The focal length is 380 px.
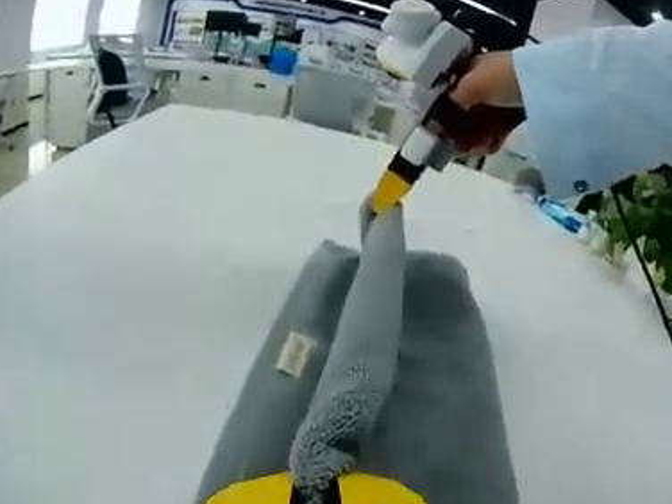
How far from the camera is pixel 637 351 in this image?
0.425 meters

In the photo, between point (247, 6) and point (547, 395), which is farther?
point (247, 6)

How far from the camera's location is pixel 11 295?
22.5 cm

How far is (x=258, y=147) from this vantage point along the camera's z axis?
0.735 meters

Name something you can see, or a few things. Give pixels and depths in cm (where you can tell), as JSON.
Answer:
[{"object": "ridge", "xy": [379, 281]}, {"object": "white table", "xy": [93, 313], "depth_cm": 24.2}, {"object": "small pale label", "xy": [294, 352], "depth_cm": 25.6}]

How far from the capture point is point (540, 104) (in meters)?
0.238

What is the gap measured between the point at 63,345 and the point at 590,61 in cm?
43.2

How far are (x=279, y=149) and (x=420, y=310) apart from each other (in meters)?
0.532

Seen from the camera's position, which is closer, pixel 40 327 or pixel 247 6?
pixel 40 327

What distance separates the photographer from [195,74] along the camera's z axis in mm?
2576

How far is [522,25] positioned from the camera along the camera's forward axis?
4233mm

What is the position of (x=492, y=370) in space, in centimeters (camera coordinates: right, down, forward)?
(13.4, 9.8, 29.2)

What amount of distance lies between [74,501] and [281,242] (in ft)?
1.049

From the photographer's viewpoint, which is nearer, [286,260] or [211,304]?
[211,304]

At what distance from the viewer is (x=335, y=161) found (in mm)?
766

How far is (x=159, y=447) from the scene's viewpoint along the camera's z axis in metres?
0.171

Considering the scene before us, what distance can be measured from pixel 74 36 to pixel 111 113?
14.394ft

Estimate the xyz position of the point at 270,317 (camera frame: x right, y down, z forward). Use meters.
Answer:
(-0.052, 0.051, 0.293)
